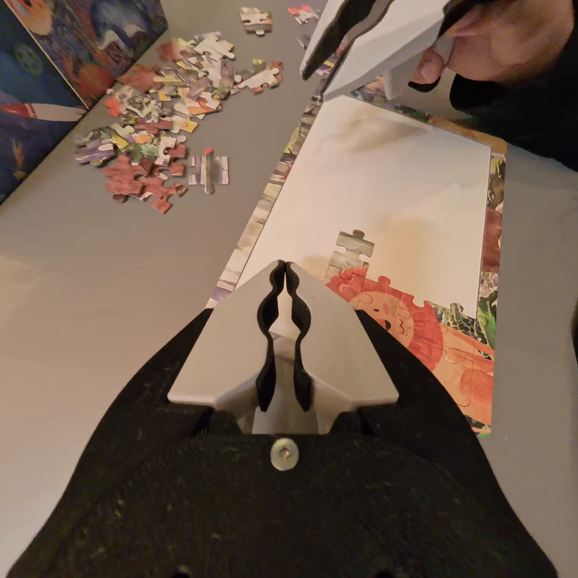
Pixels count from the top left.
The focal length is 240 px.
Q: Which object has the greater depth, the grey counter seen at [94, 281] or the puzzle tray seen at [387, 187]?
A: The puzzle tray
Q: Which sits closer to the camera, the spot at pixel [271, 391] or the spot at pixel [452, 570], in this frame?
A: The spot at pixel [452, 570]
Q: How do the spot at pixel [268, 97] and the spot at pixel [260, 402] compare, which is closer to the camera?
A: The spot at pixel [260, 402]
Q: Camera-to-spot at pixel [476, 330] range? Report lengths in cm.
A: Approximately 19.2 cm
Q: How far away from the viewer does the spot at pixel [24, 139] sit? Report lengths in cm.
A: Approximately 19.0 cm
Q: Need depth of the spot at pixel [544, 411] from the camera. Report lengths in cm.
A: Approximately 17.6 cm
